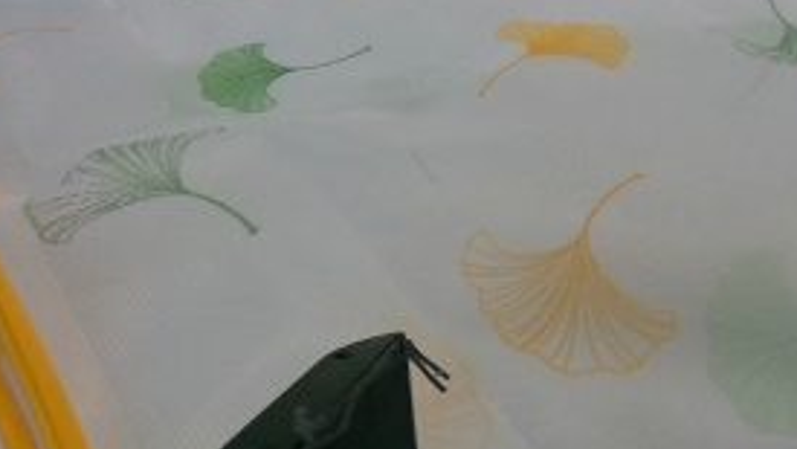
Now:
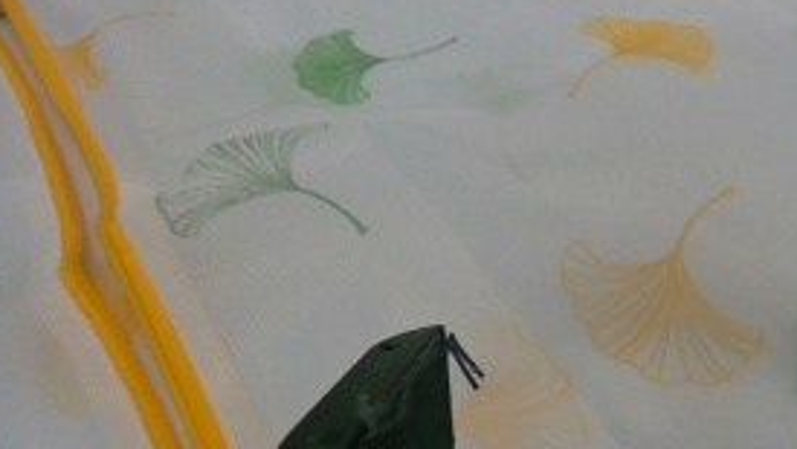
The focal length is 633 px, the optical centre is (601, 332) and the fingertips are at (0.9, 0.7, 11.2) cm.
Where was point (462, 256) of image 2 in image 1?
[359, 253]
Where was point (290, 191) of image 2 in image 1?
[177, 195]
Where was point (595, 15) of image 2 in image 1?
[511, 21]
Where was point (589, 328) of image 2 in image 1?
[493, 320]
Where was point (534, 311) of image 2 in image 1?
[435, 305]
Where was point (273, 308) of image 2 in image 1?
[151, 314]
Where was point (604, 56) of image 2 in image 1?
[517, 57]
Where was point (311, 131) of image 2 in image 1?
[204, 135]
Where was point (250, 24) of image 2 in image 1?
[154, 39]
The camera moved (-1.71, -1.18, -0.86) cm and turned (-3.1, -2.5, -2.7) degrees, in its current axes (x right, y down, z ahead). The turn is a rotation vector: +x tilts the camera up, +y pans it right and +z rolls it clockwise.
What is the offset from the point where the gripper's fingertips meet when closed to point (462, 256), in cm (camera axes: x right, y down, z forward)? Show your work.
Match in image 1: (359, 253)
Lens distortion: small
Without the rotation = (359, 253) rotated by (3.1, 2.5, 2.7) degrees = (393, 209)
Shift in x = 393 − 462 = -69 px
Pixels from centre = 393 − 601 = -208 px
Depth = (focal length × move right − pixels from centre × move ahead) / shift = (633 × (-1.71) − (-208) × (-0.86)) / (-69) = (-1082.43 − 178.88) / (-69) = -1261.31 / (-69) = 18.3 cm
Right of the camera = (x − centre x) × depth / focal length = (462 − 601) × 18.3 / 633 = -4.0 cm
Down from the camera = (y − centre y) × depth / focal length = (256 − 332) × 18.3 / 633 = -2.2 cm
Offset = (right, down, depth) − fingertips = (-4.0, -2.2, 18.3) − (0.9, 0.7, 11.2) = (-4.9, -2.9, 7.1) cm
Would the fingertips close on that exact spot? no
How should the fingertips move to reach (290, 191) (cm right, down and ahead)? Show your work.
Match in image 1: (177, 195)
Lens distortion: small
Without the rotation = (177, 195) rotated by (3.1, 2.5, 2.7) degrees = (218, 144)
Shift in x = 218 − 290 = -72 px
Pixels from centre = 218 − 601 = -383 px
Depth = (focal length × move right − pixels from centre × move ahead) / shift = (633 × (-1.71) − (-383) × (-0.86)) / (-72) = (-1082.43 − 329.38) / (-72) = -1411.81 / (-72) = 19.6 cm
Right of the camera = (x − centre x) × depth / focal length = (290 − 601) × 19.6 / 633 = -9.6 cm
Down from the camera = (y − centre y) × depth / focal length = (191 − 332) × 19.6 / 633 = -4.4 cm
Offset = (right, down, depth) − fingertips = (-9.6, -4.4, 19.6) − (0.9, 0.7, 11.2) = (-10.5, -5.1, 8.4) cm
Would the fingertips close on that exact spot? no
